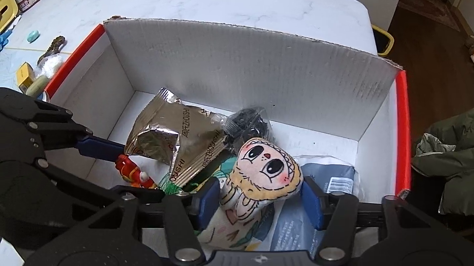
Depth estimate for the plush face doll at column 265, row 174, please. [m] 0.132 metres
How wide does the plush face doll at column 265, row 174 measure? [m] 0.036 metres
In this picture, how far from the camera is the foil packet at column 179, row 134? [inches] 7.8 inches
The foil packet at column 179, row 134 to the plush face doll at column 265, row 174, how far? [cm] 9.7 centimetres
